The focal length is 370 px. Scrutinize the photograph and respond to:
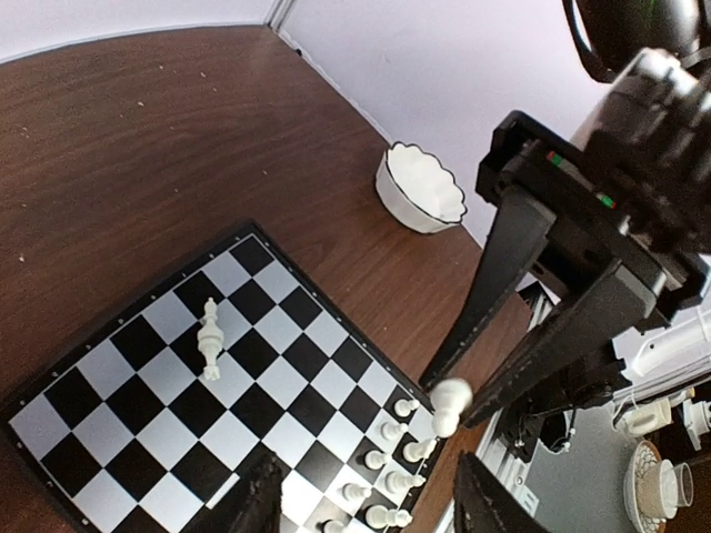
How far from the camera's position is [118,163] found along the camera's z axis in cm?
29.7

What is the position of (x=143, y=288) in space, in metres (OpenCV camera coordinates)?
(-0.172, 0.009, 0.256)

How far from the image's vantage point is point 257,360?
27.5cm

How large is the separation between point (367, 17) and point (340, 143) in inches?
10.53

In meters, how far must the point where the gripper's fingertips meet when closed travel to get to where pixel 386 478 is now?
0.221

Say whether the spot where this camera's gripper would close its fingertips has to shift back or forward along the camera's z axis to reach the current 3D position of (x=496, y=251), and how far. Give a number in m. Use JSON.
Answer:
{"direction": "forward", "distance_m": 0.026}

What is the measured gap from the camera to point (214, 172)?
0.358m

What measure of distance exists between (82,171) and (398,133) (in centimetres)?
49.5

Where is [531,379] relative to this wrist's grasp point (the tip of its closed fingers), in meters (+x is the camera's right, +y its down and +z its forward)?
(0.055, -0.018, 0.022)

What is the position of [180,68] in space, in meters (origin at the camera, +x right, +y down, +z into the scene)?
(-0.246, -0.277, 0.403)

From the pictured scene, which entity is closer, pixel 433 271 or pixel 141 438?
pixel 141 438

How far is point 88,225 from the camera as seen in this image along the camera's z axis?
25.6 cm

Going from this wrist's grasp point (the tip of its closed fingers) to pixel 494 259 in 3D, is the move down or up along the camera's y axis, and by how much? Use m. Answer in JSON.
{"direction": "up", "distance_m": 0.059}

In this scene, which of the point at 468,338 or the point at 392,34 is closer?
the point at 468,338

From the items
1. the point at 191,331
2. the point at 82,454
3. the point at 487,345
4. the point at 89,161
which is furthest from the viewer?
the point at 487,345

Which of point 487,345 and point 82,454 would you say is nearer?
point 82,454

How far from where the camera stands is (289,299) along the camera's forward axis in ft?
1.045

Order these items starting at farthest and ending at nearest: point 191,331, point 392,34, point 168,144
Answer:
point 392,34
point 168,144
point 191,331

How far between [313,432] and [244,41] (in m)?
0.581

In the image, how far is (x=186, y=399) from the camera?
23.1 centimetres

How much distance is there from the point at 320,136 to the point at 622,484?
0.777m

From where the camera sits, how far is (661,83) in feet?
0.133

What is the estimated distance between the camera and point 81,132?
0.285 metres

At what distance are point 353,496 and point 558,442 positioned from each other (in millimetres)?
344

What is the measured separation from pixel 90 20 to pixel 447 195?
0.585 meters

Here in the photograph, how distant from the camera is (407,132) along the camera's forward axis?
23.92 inches

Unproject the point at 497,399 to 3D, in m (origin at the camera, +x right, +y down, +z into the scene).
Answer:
(0.046, 0.042, 0.120)
